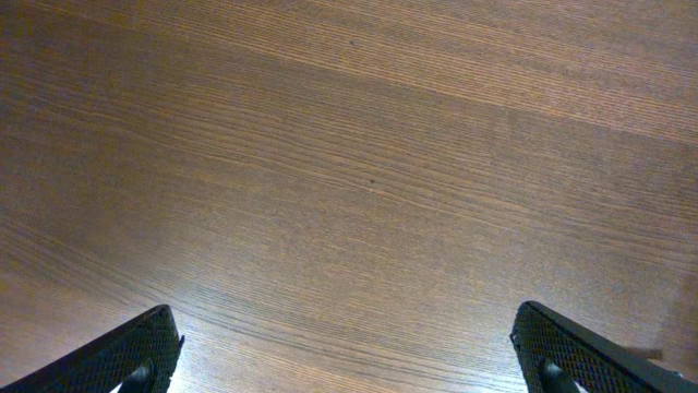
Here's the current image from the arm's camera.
[INFO] estimated 3D distance, pixel column 521, row 251 to pixel column 82, row 233: 44 centimeters
[INFO] Distance (pixel column 73, row 200, pixel column 623, row 124): 53 centimeters
[INFO] viewer distance to pixel column 95, row 204: 36 centimeters
[INFO] pixel column 228, row 40 camera depth: 34 centimeters
